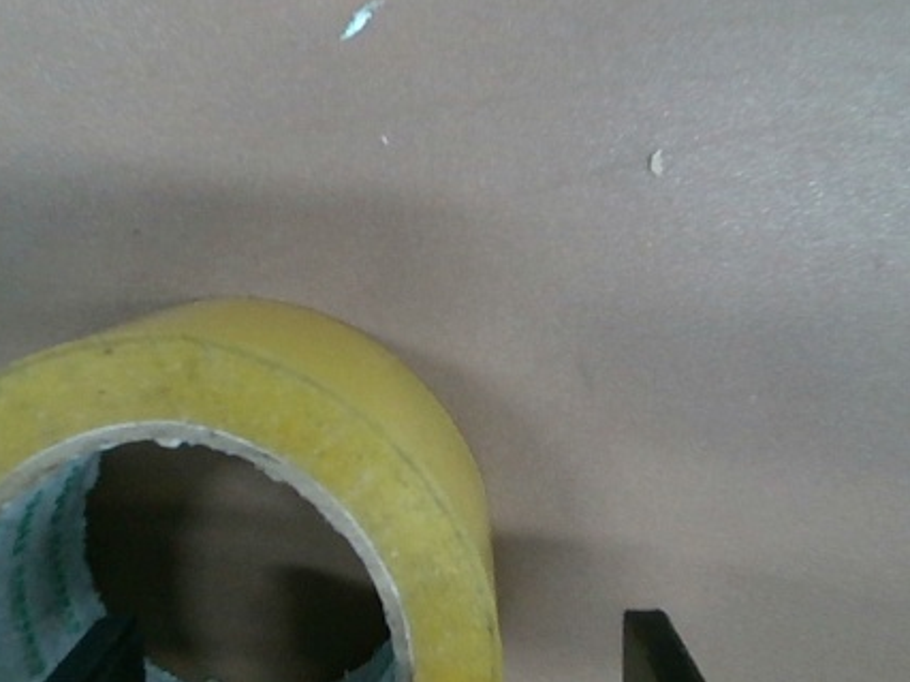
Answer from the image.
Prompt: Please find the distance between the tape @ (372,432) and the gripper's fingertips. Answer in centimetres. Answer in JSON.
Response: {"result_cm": 5.8}

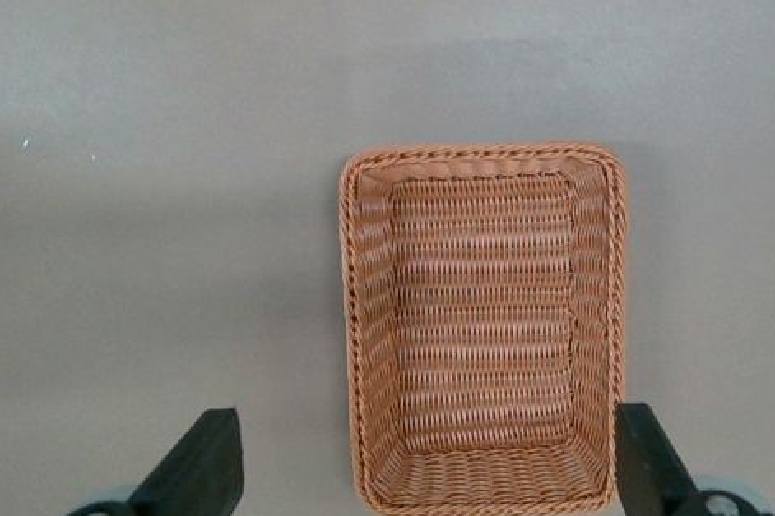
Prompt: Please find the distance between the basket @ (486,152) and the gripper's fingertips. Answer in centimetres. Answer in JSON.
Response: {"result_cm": 40.3}

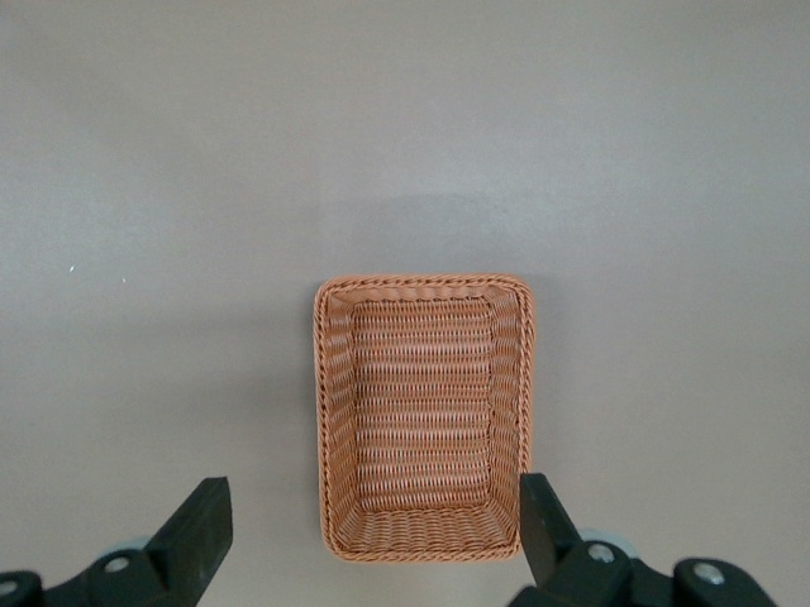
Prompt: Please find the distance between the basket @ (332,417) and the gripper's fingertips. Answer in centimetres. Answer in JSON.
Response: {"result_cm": 41.7}

